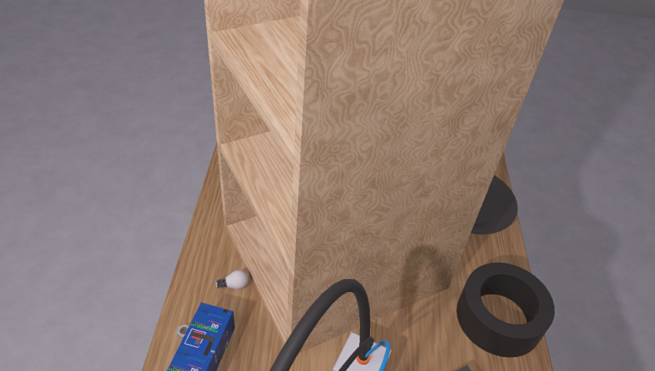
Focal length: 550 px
Q1. How long would a straight line from the bulb at [233, 280] to point [229, 335] be?
A1. 7.5cm

Q2. Next, the distance between point [468, 318] and point [535, 125].
A2. 152.5cm

Q3. How far back from the lens is the bulb at [233, 280]?
A3. 73.9cm

